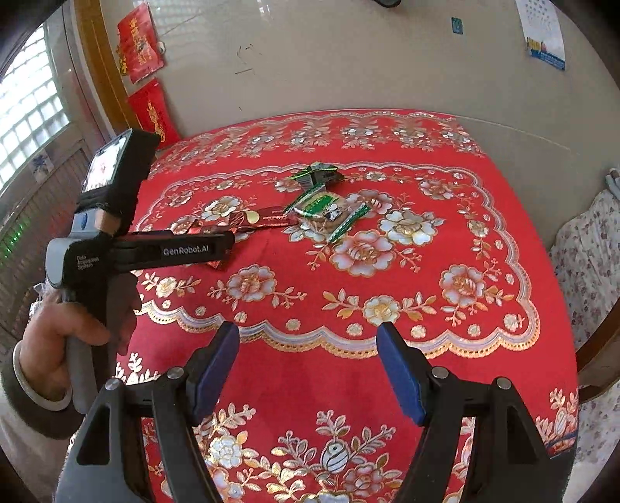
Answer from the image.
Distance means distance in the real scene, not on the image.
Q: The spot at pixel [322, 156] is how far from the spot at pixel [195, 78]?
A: approx. 515mm
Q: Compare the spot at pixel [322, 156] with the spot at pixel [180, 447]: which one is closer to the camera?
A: the spot at pixel [180, 447]
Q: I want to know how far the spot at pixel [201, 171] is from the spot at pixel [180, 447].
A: approx. 476mm
